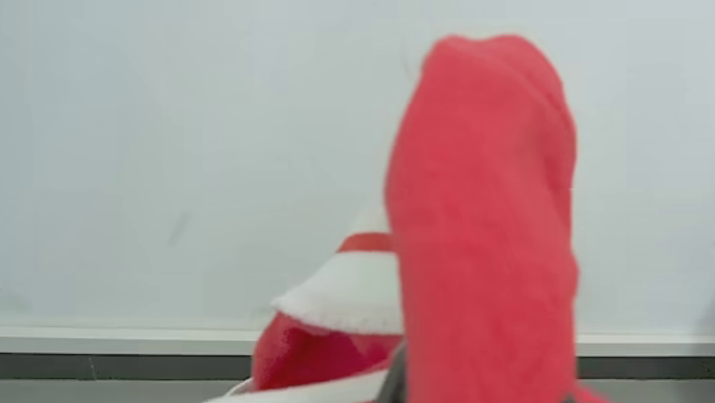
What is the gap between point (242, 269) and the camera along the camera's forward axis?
68.5 centimetres

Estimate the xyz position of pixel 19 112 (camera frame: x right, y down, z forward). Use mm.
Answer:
(-280, -73, 598)

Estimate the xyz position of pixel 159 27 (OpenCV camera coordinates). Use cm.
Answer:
(-15.4, -13.7, 56.1)

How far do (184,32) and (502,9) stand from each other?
0.853 feet

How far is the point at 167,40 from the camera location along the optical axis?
566mm

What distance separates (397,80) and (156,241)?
0.285m

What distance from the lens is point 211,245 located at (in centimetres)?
66.8

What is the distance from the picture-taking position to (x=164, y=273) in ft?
2.247

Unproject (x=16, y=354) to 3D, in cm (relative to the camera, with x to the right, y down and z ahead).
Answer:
(-35.7, 16.4, 72.5)

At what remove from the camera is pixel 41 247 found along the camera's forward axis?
0.668 m

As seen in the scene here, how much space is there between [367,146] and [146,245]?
0.241 m

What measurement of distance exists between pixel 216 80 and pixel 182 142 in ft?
0.224

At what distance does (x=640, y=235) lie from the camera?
667 mm

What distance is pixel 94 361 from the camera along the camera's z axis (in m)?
0.733

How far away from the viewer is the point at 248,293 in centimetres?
70.2

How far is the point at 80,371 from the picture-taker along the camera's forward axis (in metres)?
0.740

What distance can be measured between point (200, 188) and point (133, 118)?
83 mm

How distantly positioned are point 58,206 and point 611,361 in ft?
2.062
